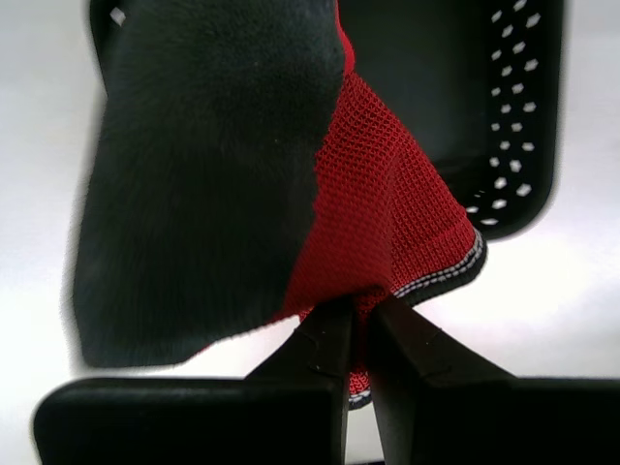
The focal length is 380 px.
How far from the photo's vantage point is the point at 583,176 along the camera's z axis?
0.744 feet

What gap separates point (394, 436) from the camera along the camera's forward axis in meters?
0.071

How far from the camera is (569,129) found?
21.8 centimetres

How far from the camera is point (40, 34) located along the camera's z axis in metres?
0.194

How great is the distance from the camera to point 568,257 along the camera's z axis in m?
0.242

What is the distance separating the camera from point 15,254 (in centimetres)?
22.7

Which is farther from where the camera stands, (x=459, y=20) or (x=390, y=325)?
(x=459, y=20)

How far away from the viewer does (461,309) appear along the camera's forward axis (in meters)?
0.249

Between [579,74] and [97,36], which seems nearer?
[97,36]

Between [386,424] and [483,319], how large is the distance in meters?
0.203

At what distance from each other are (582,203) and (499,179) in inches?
2.89

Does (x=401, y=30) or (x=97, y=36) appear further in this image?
(x=401, y=30)

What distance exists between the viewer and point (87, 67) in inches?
7.84

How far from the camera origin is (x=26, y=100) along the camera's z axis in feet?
0.665

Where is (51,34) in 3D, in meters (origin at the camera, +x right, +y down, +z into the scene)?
(-0.133, -0.102, 0.194)

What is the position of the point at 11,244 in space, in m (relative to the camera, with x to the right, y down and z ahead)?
(-0.178, 0.008, 0.225)

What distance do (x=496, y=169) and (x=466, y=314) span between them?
0.100 meters

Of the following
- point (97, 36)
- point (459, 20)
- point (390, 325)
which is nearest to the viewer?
point (390, 325)

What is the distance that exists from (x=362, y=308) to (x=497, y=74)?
0.167 metres

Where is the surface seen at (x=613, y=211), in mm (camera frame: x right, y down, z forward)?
(189, -12, 234)

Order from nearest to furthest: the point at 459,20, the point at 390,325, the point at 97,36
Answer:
1. the point at 390,325
2. the point at 97,36
3. the point at 459,20

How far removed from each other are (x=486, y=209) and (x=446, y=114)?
0.057m

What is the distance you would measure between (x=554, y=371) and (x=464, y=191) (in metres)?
0.155
